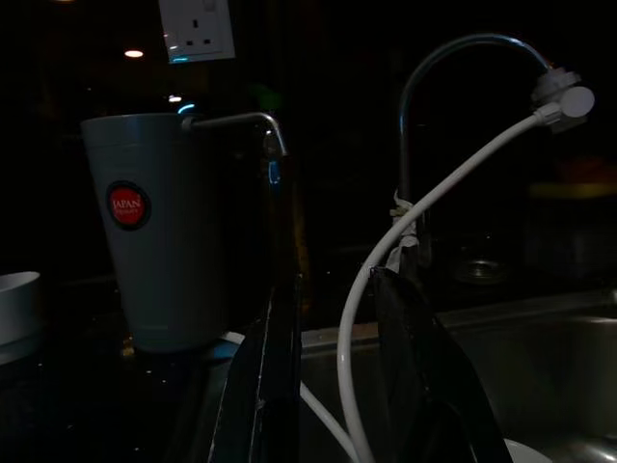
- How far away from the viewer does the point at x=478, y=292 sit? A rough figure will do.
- 49 cm.
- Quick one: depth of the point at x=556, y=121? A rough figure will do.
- That's 35 cm.
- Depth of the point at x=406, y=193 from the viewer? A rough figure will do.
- Depth: 47 cm.
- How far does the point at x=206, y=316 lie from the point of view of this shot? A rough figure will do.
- I'd estimate 42 cm.
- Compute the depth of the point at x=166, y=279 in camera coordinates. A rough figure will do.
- Depth: 39 cm.
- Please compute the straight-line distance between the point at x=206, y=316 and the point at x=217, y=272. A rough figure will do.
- That's roughly 5 cm.
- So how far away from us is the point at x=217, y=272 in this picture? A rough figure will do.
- Roughly 44 cm from the viewpoint.
